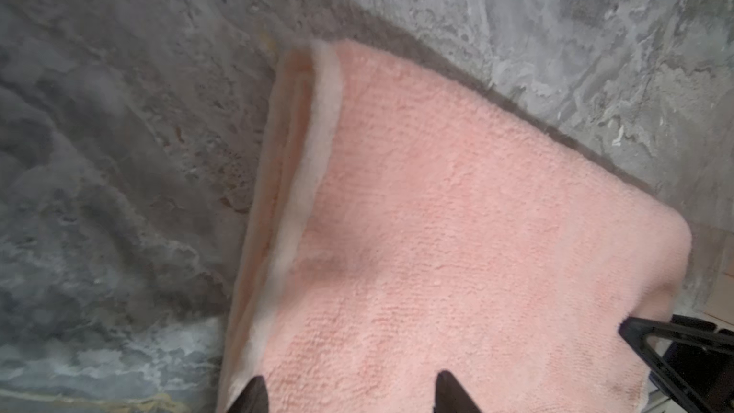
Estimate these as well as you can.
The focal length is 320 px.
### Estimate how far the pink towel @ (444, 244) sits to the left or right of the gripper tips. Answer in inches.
Right 1.6in.

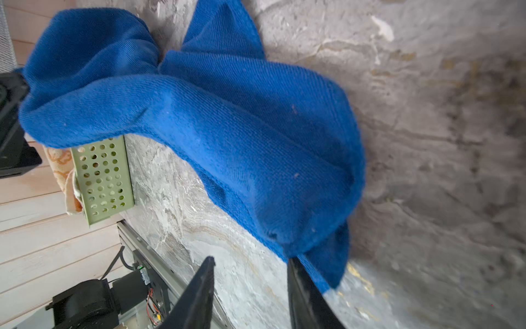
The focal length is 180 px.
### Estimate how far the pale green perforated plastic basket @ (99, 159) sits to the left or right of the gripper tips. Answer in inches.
Left 11.1in.

